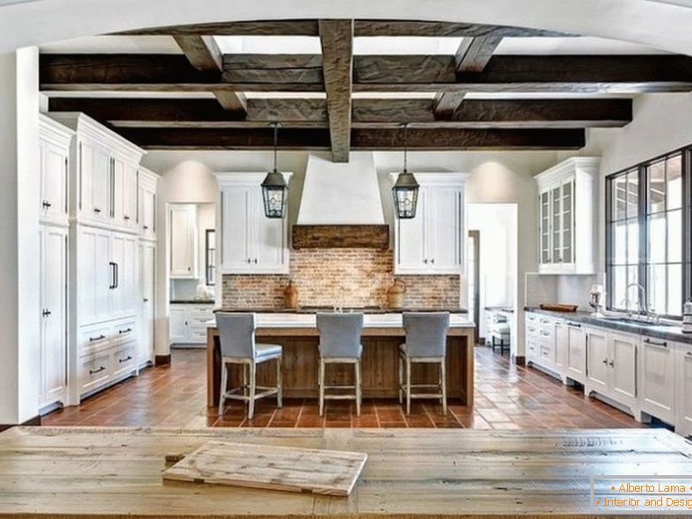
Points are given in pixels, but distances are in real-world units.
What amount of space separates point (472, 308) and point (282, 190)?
604 centimetres

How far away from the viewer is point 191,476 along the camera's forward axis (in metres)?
1.48

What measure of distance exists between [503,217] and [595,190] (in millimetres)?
3448

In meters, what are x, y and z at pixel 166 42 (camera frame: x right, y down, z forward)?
(-1.41, -1.70, 4.32)

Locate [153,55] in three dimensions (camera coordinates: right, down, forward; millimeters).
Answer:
(-1582, -1680, 4544)

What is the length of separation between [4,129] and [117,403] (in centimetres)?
286

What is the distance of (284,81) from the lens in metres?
4.45

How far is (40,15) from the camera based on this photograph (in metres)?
2.20

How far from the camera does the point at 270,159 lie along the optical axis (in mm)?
8455

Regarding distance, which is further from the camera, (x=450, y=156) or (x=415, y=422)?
(x=450, y=156)

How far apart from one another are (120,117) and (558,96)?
4.78 meters

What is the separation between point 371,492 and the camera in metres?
1.42

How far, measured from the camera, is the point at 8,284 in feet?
13.8

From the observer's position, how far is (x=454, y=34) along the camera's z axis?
11.7 feet

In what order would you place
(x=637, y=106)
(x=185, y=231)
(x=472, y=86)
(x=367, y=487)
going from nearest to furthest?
(x=367, y=487) < (x=472, y=86) < (x=637, y=106) < (x=185, y=231)

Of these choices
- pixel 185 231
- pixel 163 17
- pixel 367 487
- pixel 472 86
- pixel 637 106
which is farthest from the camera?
pixel 185 231

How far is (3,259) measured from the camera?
13.8 feet

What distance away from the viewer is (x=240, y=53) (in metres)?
4.50

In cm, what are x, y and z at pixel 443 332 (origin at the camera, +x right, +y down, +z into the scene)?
(92, 69, 519)

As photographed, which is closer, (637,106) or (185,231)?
(637,106)

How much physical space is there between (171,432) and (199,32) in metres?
2.63

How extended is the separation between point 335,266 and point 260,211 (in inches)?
54.8

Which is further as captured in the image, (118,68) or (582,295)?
(582,295)
